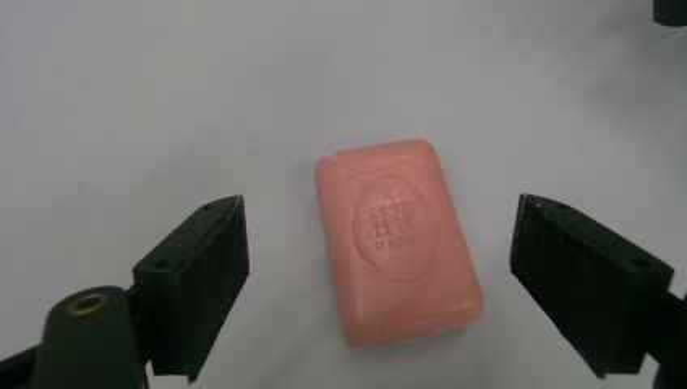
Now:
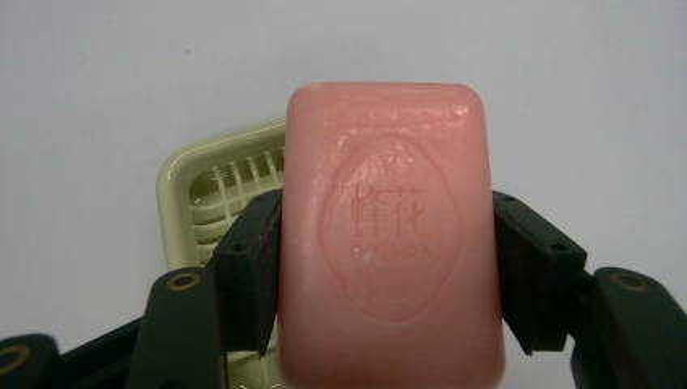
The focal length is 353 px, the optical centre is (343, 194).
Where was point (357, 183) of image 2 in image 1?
moved
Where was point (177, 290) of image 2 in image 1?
on the gripper
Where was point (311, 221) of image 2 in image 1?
moved
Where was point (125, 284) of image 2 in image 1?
out of view
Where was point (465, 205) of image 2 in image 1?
moved
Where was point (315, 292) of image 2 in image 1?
moved
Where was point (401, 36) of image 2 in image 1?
out of view
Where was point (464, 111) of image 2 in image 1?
moved
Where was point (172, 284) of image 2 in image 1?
on the gripper
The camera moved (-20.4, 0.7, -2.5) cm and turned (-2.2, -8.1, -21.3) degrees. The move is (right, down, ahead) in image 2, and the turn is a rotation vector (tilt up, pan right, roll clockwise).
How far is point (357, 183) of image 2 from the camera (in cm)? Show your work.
Match in image 1: it moved, so can't triangulate
Depth ≈ 7.7 cm
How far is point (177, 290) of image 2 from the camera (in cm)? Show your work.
Match in image 1: it moves with the camera, so can't triangulate
Depth ≈ 6.3 cm
